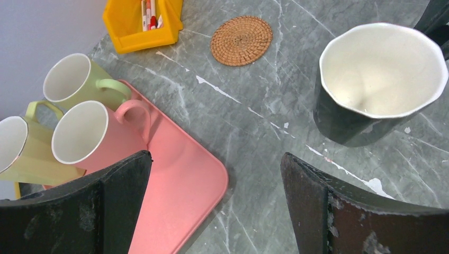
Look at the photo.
[INFO] required lateral move for the pink cup near <86, 126>: Left.
[INFO] fingers to the orange coaster near <242, 38> forward along the gripper's pointing direction: 11 in.
[INFO] required lateral move for the orange coaster near <242, 38>: Right.
[INFO] the pink cup near <86, 126> along-axis offset from the jaw tips: 4 in.
[INFO] the pink rectangular tray near <187, 182> offset from gripper (L/R): Left by 2 in.
[INFO] the yellow bin near <131, 39> depth from viewpoint: 16 in.
